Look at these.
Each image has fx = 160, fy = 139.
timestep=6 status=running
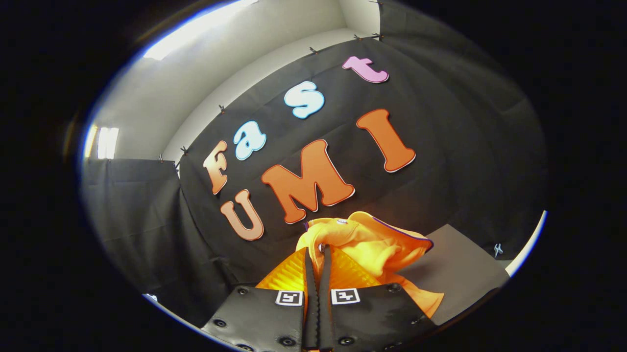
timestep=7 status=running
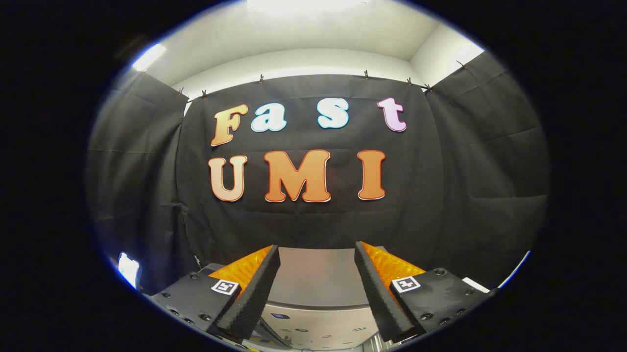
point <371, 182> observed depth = 93.6 cm.
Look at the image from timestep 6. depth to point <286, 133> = 81.3 cm.
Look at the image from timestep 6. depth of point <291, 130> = 80.7 cm.
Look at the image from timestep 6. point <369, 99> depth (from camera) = 68.0 cm.
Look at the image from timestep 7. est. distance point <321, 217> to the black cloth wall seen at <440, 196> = 83.5 cm.
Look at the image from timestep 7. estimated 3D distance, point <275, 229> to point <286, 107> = 96.3 cm.
